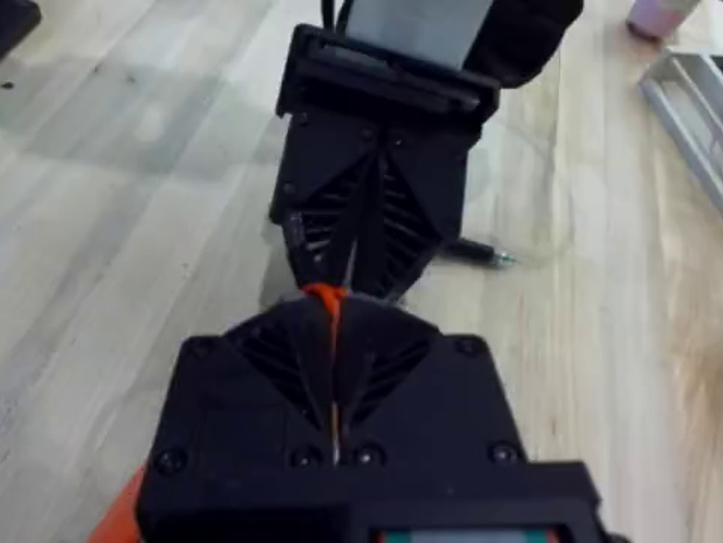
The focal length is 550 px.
Input: Please report the distance between the lens and the thin dark pen near (475, 252). (Unit: mm) Answer in a sentence.
Output: It's 386mm away.
Input: What is the distance between the camera and point (399, 77)? (Unit: mm) Tell me briefly.
Output: Close to 243mm.
Input: depth of point (645, 385)
(Unit: mm) Tell me briefly.
Output: Roughly 369mm.
Input: Which one is more in the foreground, point (505, 332) or point (509, 205)? Tell me briefly.
Output: Should be point (505, 332).
Input: At what distance from the camera does point (119, 242) appear? (Unit: mm) Tell me briefly.
Output: 331mm or so.
Input: How far apart are the thin dark pen near (475, 252) and point (119, 242) in real space, point to point? (Unit: mm) Answer in a sentence.
Output: It's about 233mm.
